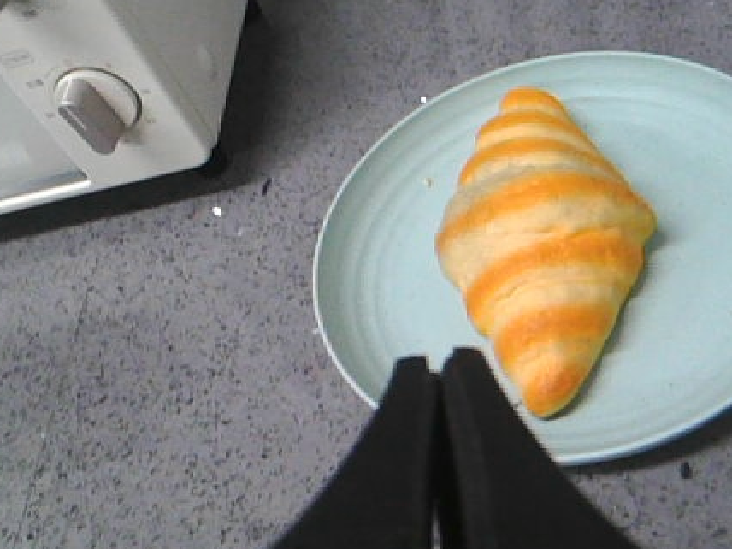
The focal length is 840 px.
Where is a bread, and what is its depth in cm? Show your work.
Location: (544, 235)
Endpoints: (446, 207), (628, 295)
Size in pixels = sqrt((628 - 446)**2 + (295 - 207)**2) = 202 px
Actual size ~ 7.7 cm
Depth = focal length * actual size / size in pixels = 840 * 7.7 / 202 = 32.0 cm
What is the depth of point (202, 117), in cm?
40.9
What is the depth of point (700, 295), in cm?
31.5
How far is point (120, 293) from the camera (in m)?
0.409
